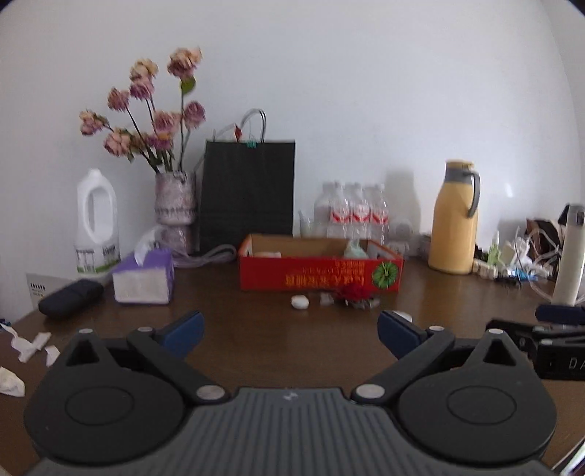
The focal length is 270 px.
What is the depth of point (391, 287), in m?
0.52
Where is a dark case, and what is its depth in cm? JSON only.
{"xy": [70, 297], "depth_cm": 33.7}
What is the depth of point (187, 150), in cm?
77.3
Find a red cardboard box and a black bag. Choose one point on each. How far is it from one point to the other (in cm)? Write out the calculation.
Red cardboard box: pixel (322, 274), depth ~ 50.5 cm
Black bag: pixel (249, 190), depth ~ 70.3 cm
Gap across the image ~ 25.7 cm
Depth gap = 70.3 - 50.5 = 19.8 cm
Straight-line distance = sqrt(gap across the image**2 + depth gap**2) = sqrt(25.7**2 + 19.8**2) = 32.4 cm
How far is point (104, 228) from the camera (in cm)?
47.6
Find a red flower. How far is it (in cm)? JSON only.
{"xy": [357, 293], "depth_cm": 44.8}
